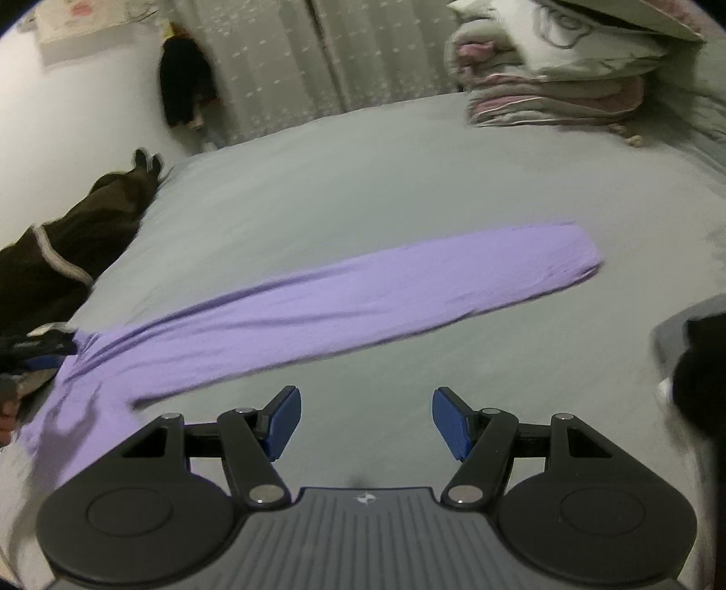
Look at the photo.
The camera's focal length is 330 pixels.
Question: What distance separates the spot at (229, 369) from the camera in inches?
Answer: approximately 11.7 inches

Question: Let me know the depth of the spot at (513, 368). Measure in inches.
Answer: approximately 8.8 inches

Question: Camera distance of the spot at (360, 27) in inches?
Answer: approximately 63.0 inches

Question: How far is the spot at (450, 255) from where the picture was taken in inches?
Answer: approximately 13.2 inches

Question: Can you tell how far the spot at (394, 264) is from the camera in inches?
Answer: approximately 13.7 inches

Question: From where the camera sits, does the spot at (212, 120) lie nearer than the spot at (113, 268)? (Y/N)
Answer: N

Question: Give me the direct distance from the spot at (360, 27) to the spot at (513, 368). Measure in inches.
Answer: approximately 92.4 inches

